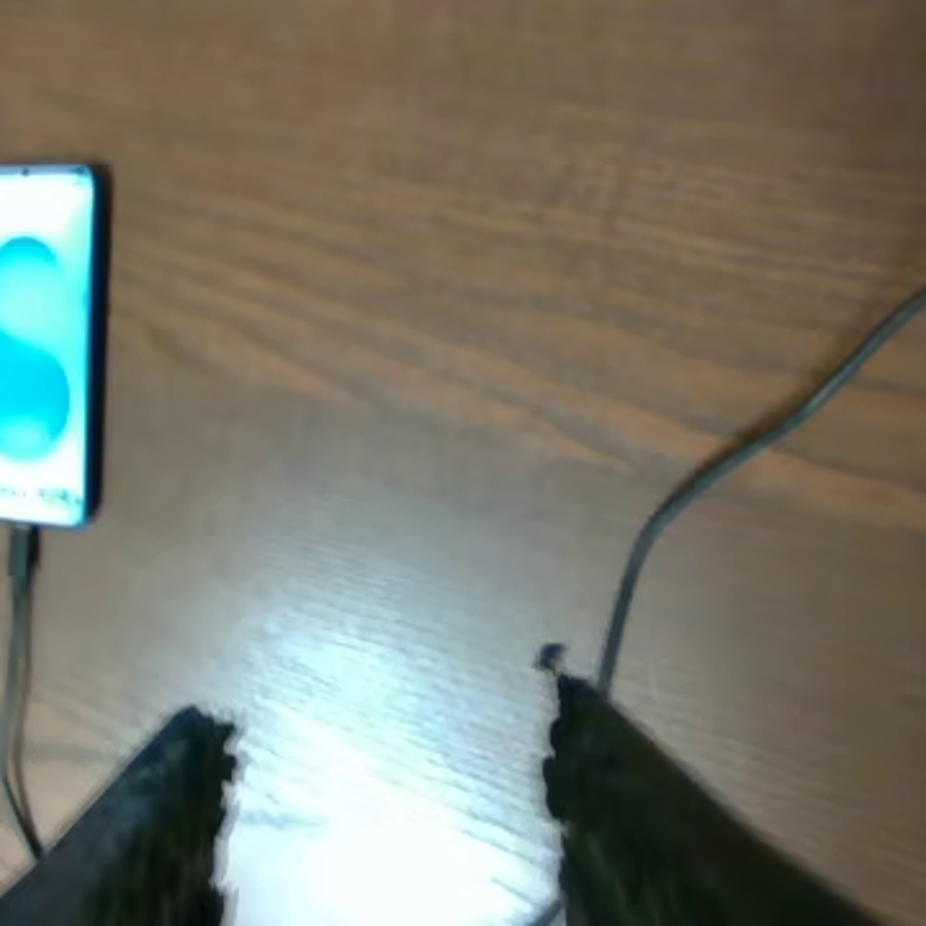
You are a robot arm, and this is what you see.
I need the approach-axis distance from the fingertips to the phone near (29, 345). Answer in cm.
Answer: 28.5 centimetres
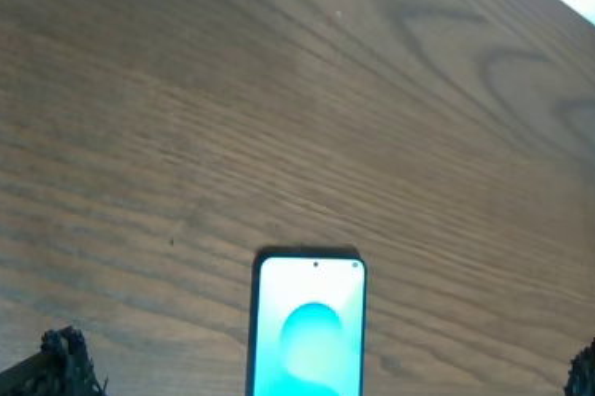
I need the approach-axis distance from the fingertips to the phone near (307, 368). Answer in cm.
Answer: 15.6 centimetres
